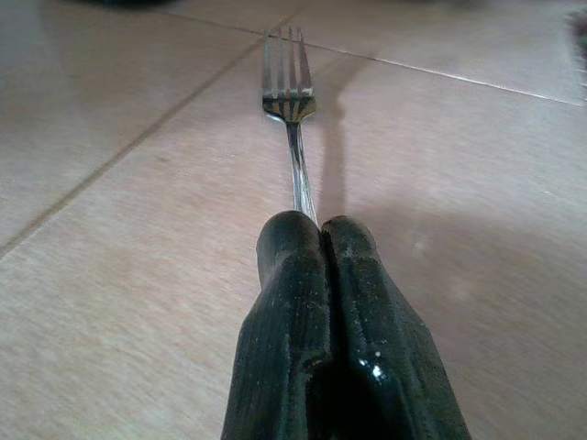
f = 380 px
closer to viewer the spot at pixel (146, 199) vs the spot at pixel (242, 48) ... the spot at pixel (146, 199)
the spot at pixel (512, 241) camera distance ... 12.8 cm
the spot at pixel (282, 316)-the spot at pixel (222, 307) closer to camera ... the spot at pixel (282, 316)
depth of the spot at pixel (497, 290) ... 11.5 cm
